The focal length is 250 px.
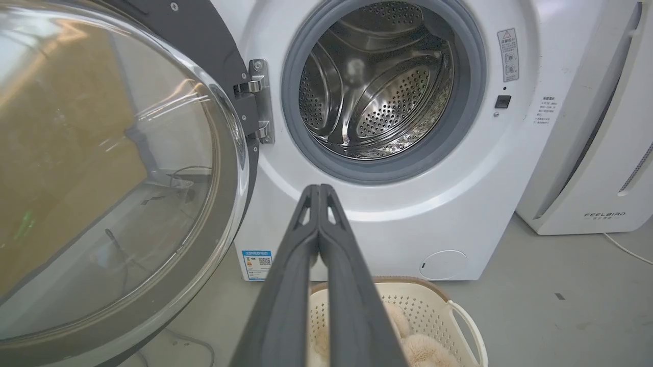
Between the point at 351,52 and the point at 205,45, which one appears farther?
the point at 351,52

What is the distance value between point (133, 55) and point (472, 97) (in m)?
0.458

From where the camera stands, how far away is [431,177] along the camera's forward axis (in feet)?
1.615

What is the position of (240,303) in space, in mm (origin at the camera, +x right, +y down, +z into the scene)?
(-210, 317, 624)

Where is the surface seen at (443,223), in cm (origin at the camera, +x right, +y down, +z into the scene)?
(25.8, 9.7, 52.9)

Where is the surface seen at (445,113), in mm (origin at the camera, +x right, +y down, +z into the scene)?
(232, -121, 464)

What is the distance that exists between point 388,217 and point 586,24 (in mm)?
443

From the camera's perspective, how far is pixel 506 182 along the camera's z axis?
1.552 feet

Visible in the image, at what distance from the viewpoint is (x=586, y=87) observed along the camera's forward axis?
599mm

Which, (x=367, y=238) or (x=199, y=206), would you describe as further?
(x=367, y=238)

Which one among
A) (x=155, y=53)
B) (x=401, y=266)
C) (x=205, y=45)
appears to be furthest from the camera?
(x=401, y=266)

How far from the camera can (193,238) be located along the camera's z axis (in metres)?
0.314

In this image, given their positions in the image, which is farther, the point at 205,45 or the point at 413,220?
the point at 413,220

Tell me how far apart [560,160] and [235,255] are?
100.5 cm

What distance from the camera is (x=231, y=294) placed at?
645mm

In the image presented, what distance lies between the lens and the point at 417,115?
738 millimetres

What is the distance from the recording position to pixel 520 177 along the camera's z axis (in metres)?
0.467

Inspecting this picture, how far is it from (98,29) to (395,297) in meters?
0.591

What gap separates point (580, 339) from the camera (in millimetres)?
514

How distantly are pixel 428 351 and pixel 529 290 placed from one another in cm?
43.1

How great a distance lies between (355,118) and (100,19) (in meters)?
0.702

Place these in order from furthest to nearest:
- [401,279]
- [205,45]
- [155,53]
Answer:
[401,279] > [205,45] > [155,53]

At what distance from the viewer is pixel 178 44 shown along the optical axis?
25.1 centimetres
